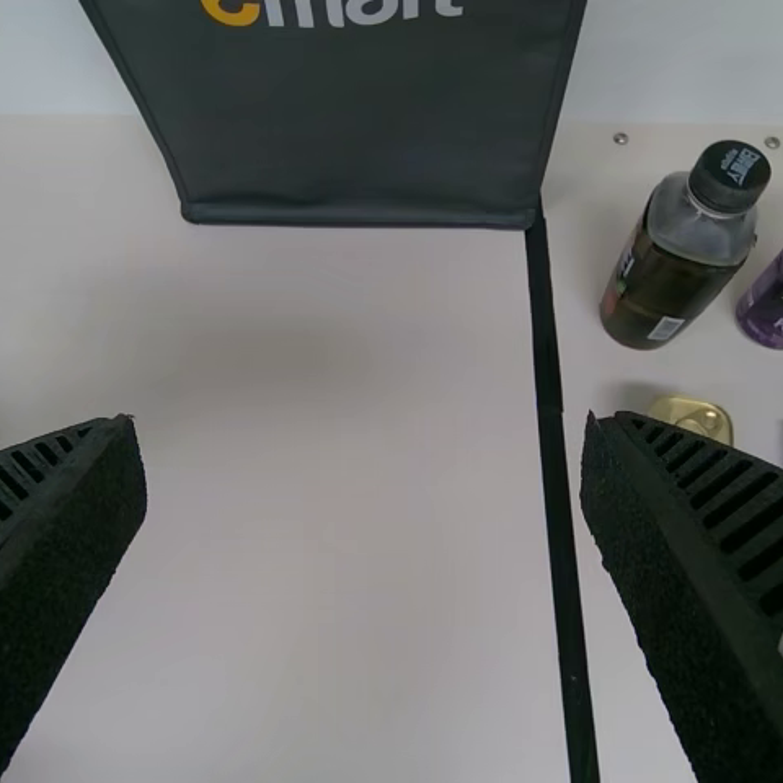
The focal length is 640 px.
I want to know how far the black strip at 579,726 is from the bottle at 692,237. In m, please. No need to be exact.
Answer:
0.31 m
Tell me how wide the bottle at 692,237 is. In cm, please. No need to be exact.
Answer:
7 cm
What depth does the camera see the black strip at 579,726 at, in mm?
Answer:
389 mm
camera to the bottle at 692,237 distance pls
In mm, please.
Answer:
384 mm
